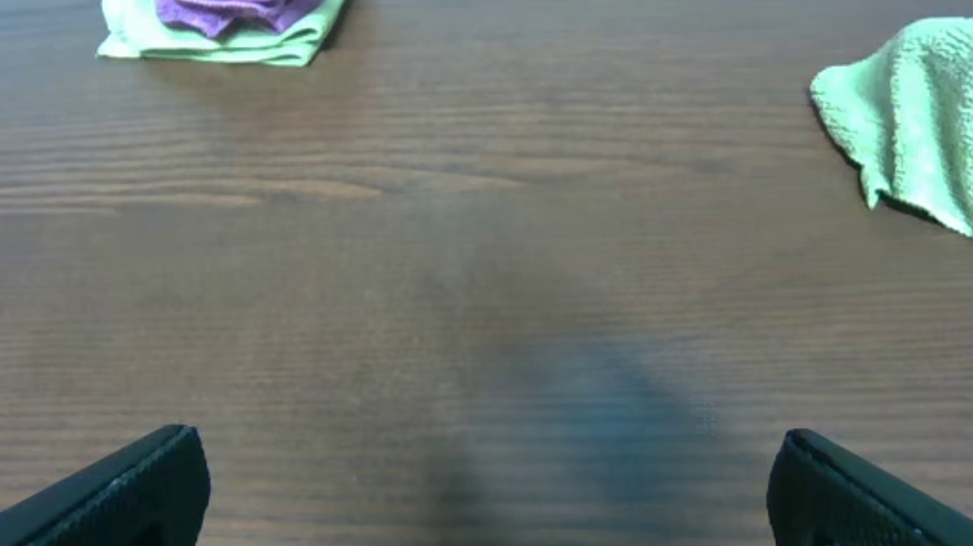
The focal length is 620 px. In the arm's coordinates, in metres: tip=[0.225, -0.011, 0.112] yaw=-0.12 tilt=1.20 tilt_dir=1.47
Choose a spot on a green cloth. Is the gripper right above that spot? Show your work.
Green cloth: at (953, 114)
Spot straight below the gripper: below the picture
Error right in the picture ~ 0.210 m
Error up in the picture ~ 0.188 m
Picture right, in the arm's axes = (cos(yaw), sin(yaw)) = (cos(-0.12), sin(-0.12)) = (0.993, -0.120)
Picture up, in the arm's axes = (-sin(yaw), cos(yaw)) = (0.120, 0.993)
Move = error right * picture right + error up * picture up = 0.210 * (0.993, -0.120) + 0.188 * (0.120, 0.993) = (0.231, 0.161) m
Target = tip + move = (0.225, -0.011) + (0.231, 0.161) = (0.456, 0.150) m
Distance to move = sqrt(0.231**2 + 0.161**2) = 0.282 m
Lined up (within 0.02 m)? 0.282 >= 0.02, so no
